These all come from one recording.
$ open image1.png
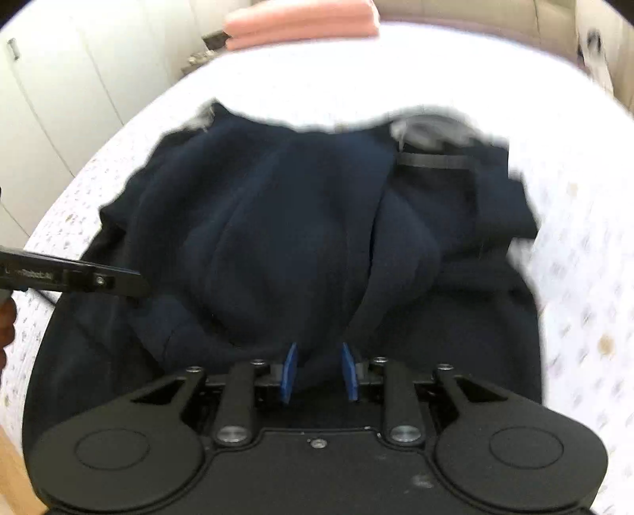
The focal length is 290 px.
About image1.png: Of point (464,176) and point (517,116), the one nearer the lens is point (464,176).
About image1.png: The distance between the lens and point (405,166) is 23.6 centimeters.
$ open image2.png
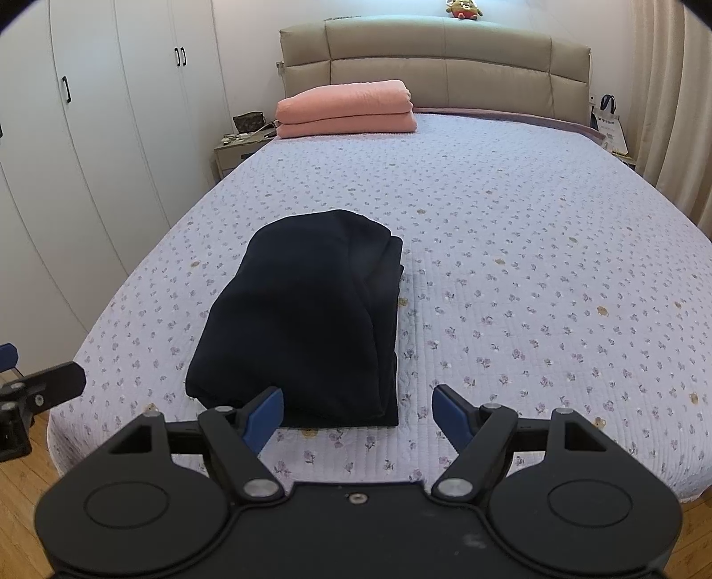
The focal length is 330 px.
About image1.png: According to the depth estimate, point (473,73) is 56.7 centimeters from the camera.
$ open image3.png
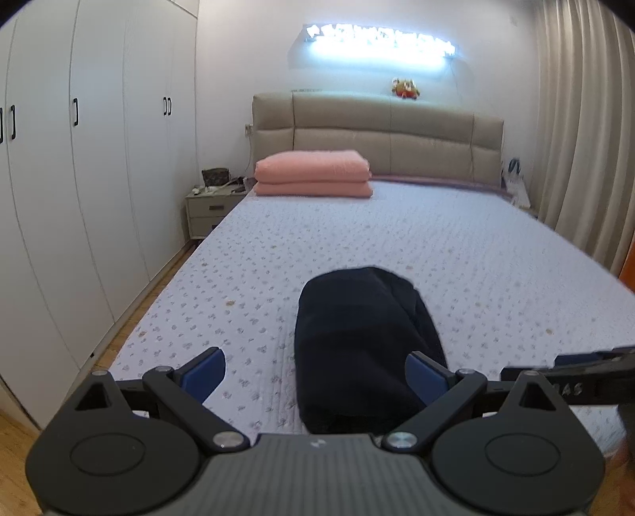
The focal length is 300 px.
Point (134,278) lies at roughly 131.3 centimeters from the camera.
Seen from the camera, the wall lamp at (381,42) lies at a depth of 162.2 centimeters.
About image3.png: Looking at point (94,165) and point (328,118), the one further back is point (328,118).
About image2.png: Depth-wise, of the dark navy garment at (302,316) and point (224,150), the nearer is the dark navy garment at (302,316).
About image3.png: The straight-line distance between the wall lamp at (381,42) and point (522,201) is 173.9 centimeters.
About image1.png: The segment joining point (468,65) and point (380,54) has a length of 26.7 centimeters.
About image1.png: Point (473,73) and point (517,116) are 25.5 centimeters apart.
